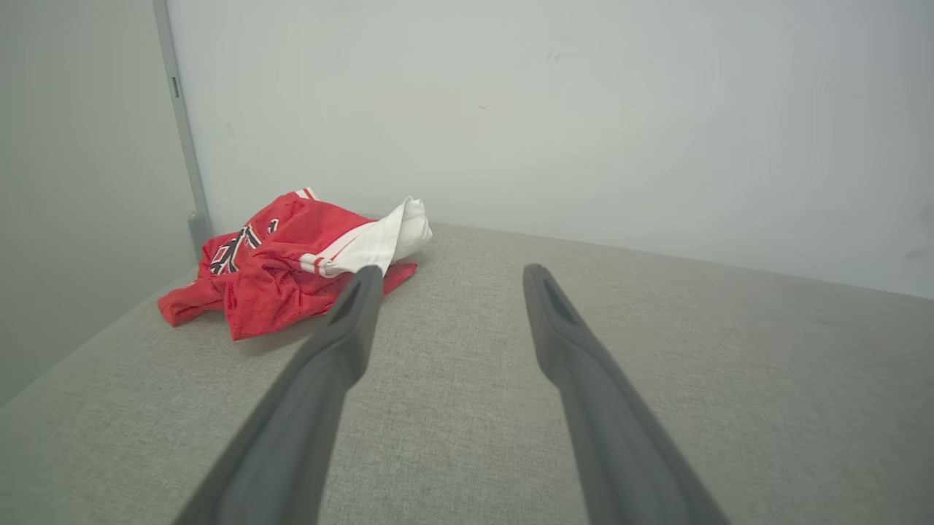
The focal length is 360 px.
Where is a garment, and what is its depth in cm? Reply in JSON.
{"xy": [277, 267], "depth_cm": 27.3}
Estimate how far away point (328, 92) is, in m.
0.653
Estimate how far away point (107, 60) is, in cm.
53.6
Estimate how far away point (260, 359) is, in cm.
26.9
